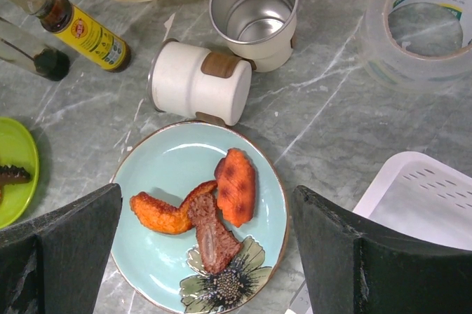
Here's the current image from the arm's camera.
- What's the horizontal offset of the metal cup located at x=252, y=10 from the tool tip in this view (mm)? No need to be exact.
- 41 mm to the right
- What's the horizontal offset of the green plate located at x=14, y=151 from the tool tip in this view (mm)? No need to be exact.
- 273 mm to the left
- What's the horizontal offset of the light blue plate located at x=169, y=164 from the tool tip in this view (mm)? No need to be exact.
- 48 mm to the left
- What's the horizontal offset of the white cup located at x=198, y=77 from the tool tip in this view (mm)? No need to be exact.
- 13 mm to the left
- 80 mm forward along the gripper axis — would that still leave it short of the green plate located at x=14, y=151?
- yes
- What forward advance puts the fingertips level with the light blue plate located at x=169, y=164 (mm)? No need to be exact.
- 127 mm
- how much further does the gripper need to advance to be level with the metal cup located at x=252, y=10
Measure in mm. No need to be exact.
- 231 mm
